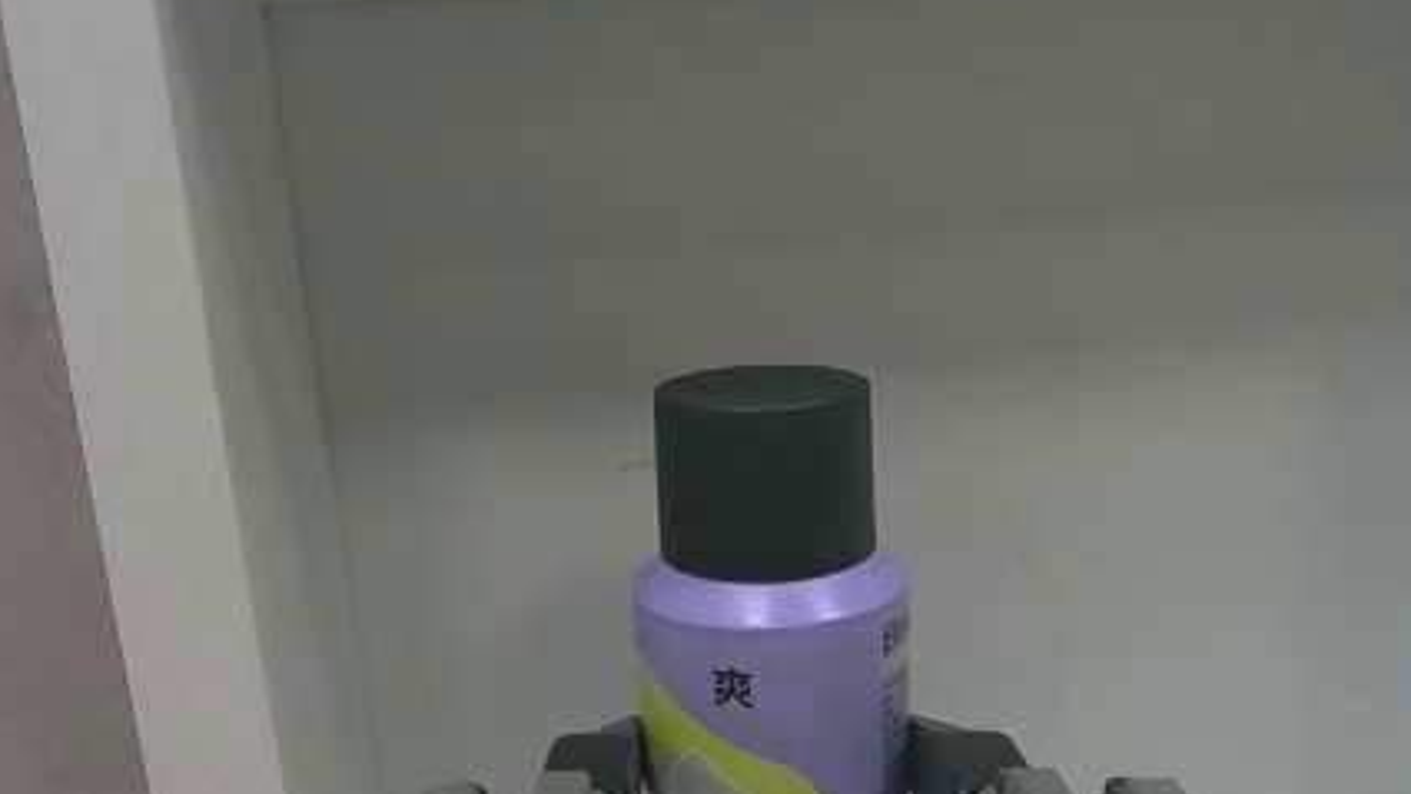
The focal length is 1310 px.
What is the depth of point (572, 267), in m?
0.26
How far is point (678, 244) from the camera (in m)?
0.27
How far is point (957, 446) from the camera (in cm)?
28.6
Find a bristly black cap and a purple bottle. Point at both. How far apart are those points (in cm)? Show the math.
Bristly black cap: pixel (761, 446), depth ≈ 19.4 cm
Purple bottle: pixel (768, 612), depth ≈ 19.5 cm
Gap across the image ≈ 2.5 cm
Depth gap = 19.5 - 19.4 = 0.1 cm
Straight-line distance = sqrt(gap across the image^2 + depth gap^2) = sqrt(2.5^2 + 0.1^2) = 2.5 cm
